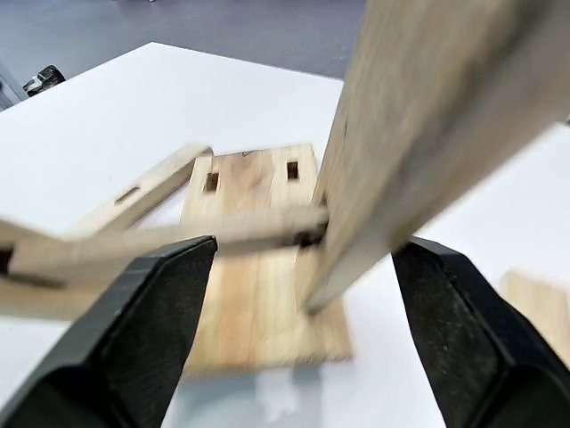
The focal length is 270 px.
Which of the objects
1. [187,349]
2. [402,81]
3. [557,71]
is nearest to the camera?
[557,71]

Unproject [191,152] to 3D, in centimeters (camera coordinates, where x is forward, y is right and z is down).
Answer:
(30.7, -11.3, -8.5)

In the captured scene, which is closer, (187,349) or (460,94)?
(460,94)

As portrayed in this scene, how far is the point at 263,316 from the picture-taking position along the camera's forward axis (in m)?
0.177

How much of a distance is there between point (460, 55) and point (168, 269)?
74 millimetres

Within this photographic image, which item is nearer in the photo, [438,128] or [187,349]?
[438,128]

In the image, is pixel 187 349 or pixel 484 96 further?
pixel 187 349

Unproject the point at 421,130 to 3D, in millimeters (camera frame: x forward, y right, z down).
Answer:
(49, 23, -17)

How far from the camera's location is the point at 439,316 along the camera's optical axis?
0.218 ft

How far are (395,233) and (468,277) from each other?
0.062ft

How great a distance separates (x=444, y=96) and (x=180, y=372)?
0.089 metres

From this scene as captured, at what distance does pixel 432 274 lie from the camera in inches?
2.76

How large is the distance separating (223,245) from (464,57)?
9.1 cm

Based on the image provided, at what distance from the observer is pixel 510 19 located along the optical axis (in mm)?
32

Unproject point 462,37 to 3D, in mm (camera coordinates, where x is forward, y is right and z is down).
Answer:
(39, 25, -28)

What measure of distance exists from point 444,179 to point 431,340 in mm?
42

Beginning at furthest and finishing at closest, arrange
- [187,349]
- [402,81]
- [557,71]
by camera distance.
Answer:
[187,349] > [402,81] > [557,71]

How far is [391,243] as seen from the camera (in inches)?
2.98

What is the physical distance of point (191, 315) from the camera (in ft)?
0.266

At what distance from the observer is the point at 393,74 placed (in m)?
0.063

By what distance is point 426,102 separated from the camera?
1.89 inches

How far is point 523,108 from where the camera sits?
40 mm
